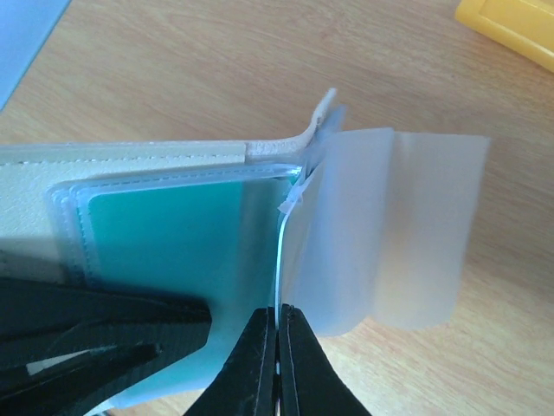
(1) Tell me: pixel x=467, y=42 or pixel x=23, y=315, which is nearer the camera?
A: pixel x=23, y=315
B: pixel x=467, y=42
Solution: A
(2) So how far away from us is pixel x=541, y=146 in this picture?
A: 9 inches
B: 41 inches
C: 20 inches
D: 4 inches
Solution: A
(3) Need depth of pixel x=23, y=269 from the camera.
A: 3 inches
B: 6 inches
Solution: A
